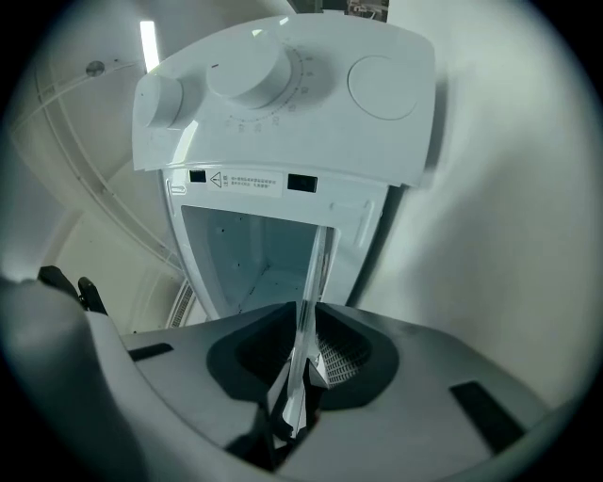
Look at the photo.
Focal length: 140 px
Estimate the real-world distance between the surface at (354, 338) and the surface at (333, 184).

9.8 centimeters.

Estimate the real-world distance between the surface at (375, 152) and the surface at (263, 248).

41.1 centimeters.

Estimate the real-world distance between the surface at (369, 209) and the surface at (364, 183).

2.0 centimeters.

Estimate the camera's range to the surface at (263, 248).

42.9 centimeters.

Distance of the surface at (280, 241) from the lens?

42.3 centimeters.

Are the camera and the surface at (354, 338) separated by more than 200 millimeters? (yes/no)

No.

